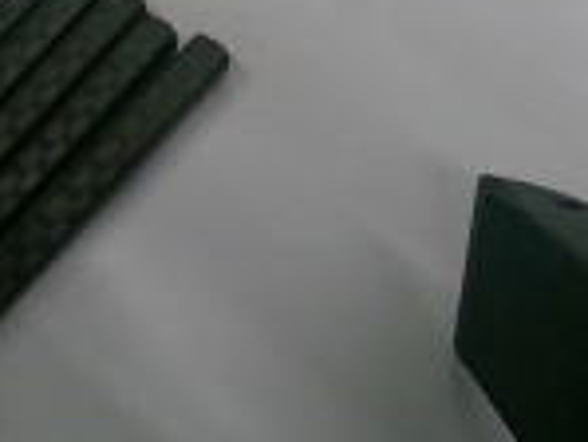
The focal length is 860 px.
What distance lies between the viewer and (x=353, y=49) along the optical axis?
5.02 inches

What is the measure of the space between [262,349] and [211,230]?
0.017 meters

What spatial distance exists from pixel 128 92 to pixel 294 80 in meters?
0.024

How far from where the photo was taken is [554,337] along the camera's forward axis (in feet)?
0.273

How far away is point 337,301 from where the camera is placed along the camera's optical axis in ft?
0.385

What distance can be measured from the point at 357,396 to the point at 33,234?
4.7 cm

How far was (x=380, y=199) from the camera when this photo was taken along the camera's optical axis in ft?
0.400

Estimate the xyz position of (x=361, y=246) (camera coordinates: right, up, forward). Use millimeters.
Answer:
(8, -3, 120)

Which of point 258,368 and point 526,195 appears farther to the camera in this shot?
point 258,368

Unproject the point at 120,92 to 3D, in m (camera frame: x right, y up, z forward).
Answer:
(-0.024, 0.018, 0.116)

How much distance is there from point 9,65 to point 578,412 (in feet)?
0.268

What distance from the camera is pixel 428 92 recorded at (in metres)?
0.127

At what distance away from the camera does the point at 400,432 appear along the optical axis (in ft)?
0.374

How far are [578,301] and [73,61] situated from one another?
0.072 meters

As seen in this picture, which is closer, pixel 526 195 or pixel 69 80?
pixel 526 195

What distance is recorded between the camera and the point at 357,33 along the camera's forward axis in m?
0.128

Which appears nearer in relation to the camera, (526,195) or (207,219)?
(526,195)

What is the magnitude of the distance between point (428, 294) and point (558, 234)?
0.123ft

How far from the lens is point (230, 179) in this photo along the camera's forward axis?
120 millimetres

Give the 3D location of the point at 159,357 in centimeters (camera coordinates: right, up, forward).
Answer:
(-1.8, -1.8, 11.2)

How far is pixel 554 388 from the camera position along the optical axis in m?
0.083
